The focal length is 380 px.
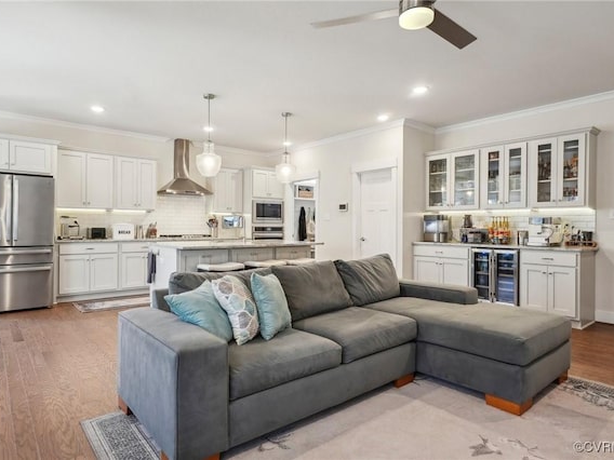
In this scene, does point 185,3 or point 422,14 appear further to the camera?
point 185,3

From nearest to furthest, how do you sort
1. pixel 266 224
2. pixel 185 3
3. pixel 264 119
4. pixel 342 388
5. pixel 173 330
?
pixel 173 330, pixel 342 388, pixel 185 3, pixel 264 119, pixel 266 224

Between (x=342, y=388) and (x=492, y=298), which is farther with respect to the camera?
(x=492, y=298)

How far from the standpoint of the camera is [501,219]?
5.54m

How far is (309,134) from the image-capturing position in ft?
22.0

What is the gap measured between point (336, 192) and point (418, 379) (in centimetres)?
432

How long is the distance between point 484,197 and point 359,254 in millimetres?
2128

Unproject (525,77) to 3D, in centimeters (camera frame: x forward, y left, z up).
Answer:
(417, -235, 165)

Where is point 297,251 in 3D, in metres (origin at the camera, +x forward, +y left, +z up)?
(5.56, 0.14, -0.31)

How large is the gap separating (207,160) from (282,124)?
1.87m

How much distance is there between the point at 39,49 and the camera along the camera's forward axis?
134 inches

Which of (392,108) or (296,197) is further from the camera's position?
(296,197)

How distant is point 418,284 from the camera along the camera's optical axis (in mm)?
3674

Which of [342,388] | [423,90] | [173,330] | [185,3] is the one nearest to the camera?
[173,330]

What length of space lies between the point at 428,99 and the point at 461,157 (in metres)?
1.19

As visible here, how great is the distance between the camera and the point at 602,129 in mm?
4749

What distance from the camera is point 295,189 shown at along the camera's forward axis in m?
8.08

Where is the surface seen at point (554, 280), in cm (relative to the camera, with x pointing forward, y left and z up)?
(454, -288, -59)

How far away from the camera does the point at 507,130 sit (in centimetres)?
554

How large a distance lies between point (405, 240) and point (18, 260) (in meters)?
5.44

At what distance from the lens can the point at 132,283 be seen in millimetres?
6124

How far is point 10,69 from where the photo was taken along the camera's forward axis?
3863 mm

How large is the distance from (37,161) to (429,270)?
584cm
